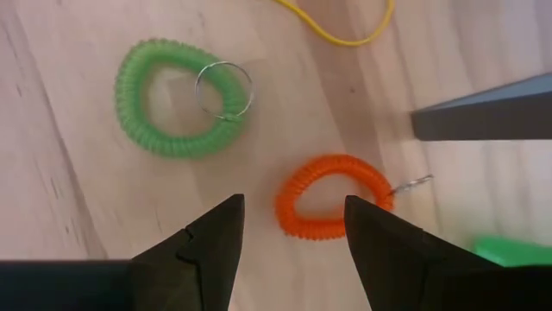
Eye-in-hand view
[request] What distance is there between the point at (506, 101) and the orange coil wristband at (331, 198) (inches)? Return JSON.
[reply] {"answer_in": 3.1}
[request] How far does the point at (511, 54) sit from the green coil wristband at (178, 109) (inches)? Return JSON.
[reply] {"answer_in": 7.3}
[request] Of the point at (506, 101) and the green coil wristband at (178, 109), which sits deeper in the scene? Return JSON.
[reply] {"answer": "green coil wristband at (178, 109)"}
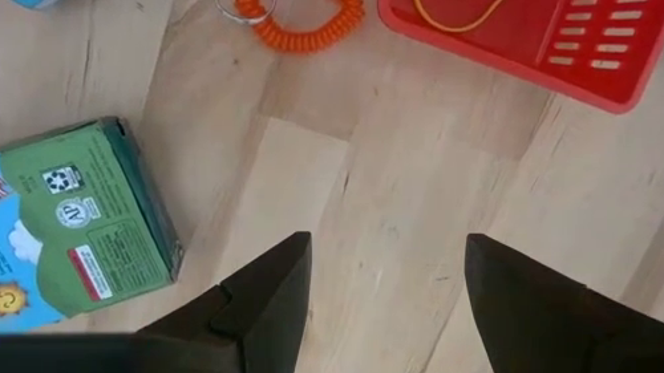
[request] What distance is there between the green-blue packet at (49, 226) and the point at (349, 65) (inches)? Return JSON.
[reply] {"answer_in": 5.6}
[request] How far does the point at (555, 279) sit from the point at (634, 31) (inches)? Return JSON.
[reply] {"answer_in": 5.8}
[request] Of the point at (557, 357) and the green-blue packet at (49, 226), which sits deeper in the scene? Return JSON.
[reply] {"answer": "green-blue packet at (49, 226)"}
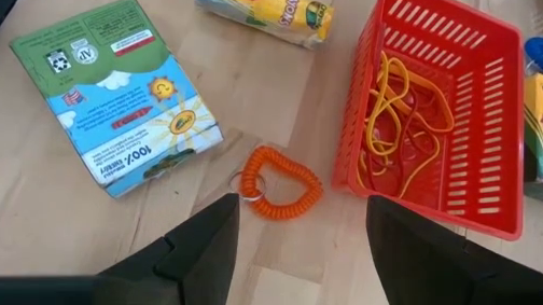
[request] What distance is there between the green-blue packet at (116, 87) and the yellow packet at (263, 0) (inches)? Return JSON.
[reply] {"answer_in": 4.4}
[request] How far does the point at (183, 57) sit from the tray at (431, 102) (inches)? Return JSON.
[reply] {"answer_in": 7.6}
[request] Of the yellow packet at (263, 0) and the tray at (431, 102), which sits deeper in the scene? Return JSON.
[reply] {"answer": "tray"}
